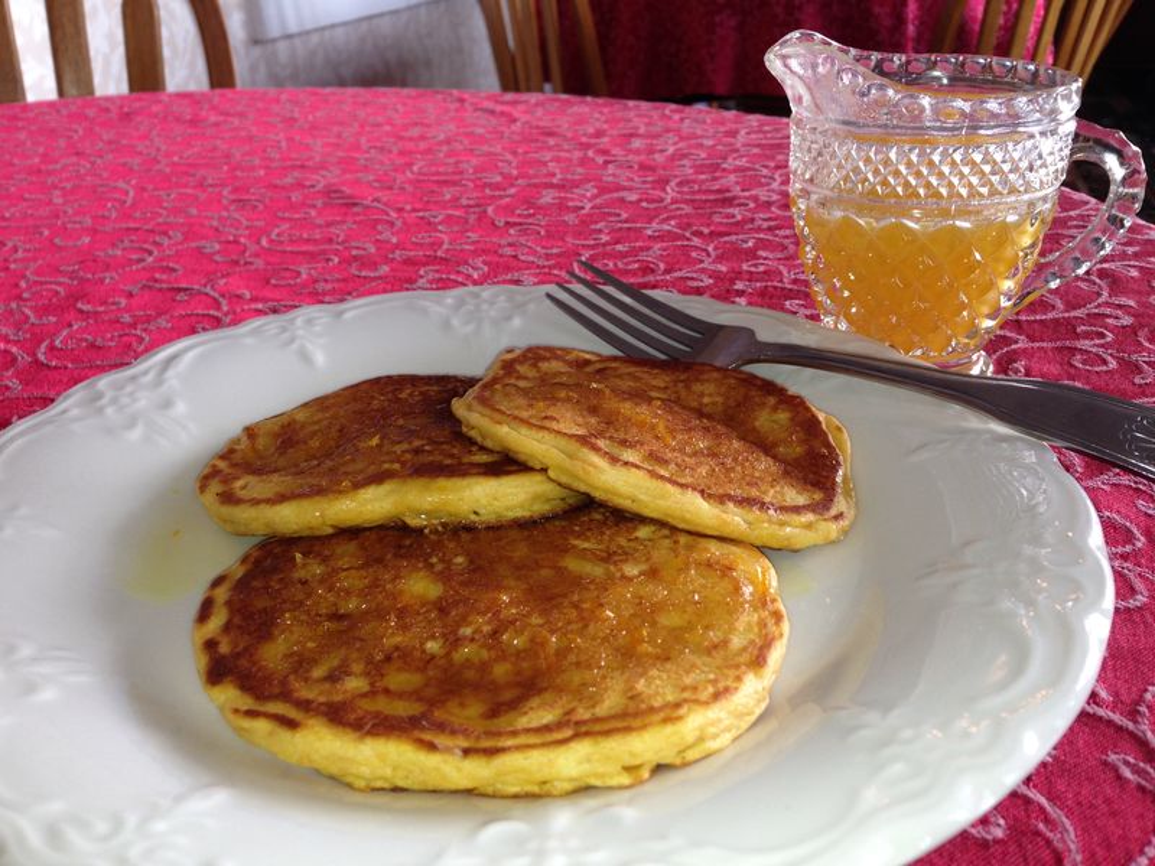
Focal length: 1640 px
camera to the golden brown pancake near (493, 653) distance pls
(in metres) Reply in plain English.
0.354 metres.
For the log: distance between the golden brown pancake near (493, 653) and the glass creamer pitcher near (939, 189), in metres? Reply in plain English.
Looks like 0.198 metres.
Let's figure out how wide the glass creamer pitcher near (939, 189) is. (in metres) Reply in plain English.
I'd put it at 0.096 metres.
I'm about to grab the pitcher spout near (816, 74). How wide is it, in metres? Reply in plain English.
It measures about 0.028 metres.
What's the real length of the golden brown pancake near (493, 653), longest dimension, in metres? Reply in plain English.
I'd put the golden brown pancake near (493, 653) at 0.128 metres.
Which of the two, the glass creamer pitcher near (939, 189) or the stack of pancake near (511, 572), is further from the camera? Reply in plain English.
The farther one is the glass creamer pitcher.
